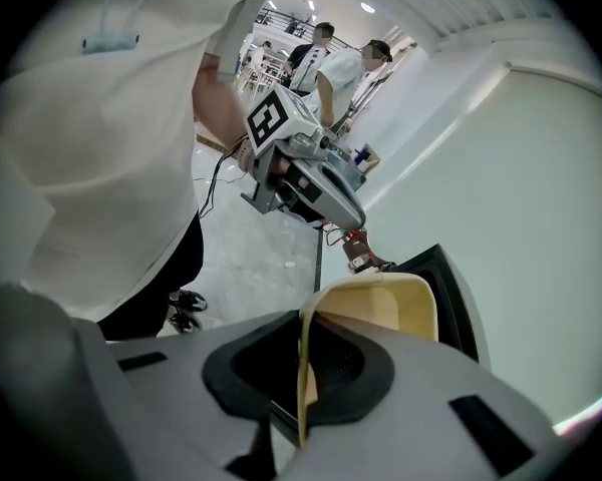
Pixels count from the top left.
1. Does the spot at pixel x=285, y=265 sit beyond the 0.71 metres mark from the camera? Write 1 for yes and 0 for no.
1
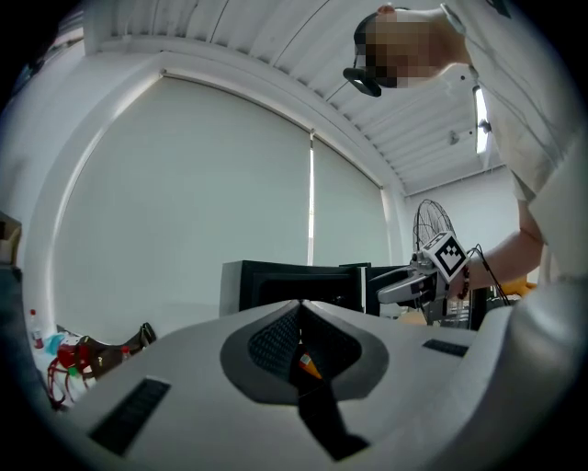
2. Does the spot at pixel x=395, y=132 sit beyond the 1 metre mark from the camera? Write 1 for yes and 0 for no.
1
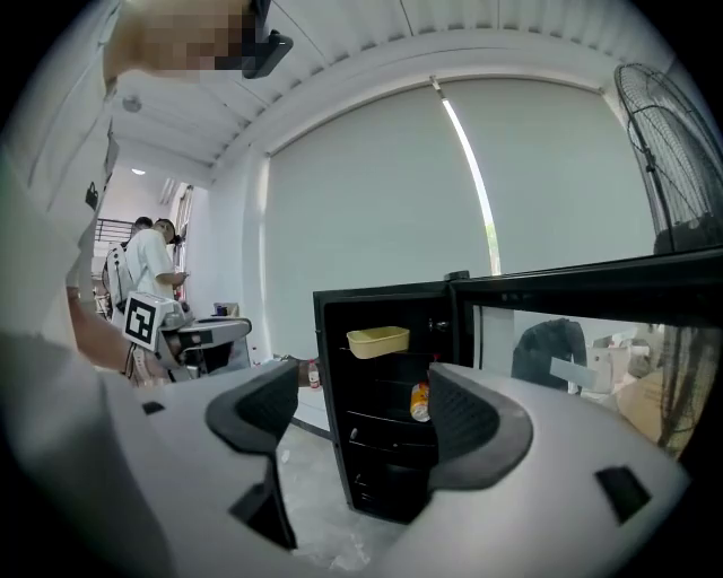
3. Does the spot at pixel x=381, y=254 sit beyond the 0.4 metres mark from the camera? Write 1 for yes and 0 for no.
1
